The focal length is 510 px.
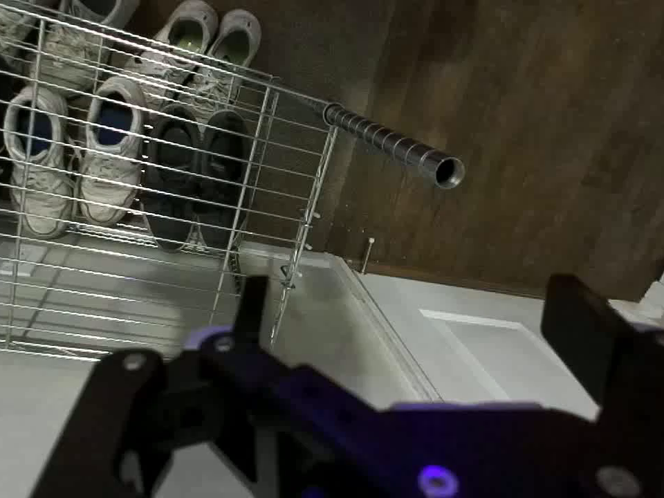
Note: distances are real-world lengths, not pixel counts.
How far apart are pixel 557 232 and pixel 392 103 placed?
72.2 cm

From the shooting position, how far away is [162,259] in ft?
3.658

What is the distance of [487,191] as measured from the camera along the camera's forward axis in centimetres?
151.8

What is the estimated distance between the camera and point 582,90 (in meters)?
1.473

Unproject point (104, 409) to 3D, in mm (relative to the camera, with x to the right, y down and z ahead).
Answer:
(-42, 30, 92)

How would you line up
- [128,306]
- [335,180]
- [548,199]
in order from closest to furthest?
1. [128,306]
2. [335,180]
3. [548,199]

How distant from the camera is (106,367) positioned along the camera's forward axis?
0.341 ft

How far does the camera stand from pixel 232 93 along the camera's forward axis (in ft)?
3.451

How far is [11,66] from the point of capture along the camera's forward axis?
2.781 ft

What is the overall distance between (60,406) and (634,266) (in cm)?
181.6

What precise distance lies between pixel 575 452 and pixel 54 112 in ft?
3.096

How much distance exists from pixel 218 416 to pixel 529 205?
159.9 centimetres

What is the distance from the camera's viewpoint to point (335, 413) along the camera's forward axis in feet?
0.284

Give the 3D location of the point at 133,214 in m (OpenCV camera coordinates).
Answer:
(-0.410, -0.072, 1.034)

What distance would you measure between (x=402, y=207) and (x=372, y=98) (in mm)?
319

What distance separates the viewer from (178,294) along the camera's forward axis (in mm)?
993

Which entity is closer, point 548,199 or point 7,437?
point 7,437

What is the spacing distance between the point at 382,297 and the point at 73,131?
80.2cm

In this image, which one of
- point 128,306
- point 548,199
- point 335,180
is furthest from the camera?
point 548,199

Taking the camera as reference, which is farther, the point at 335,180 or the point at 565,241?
the point at 565,241

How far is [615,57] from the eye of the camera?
1459 mm

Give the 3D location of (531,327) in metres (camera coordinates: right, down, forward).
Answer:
(0.553, 0.218, 1.428)

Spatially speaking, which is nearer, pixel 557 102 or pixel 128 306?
pixel 128 306
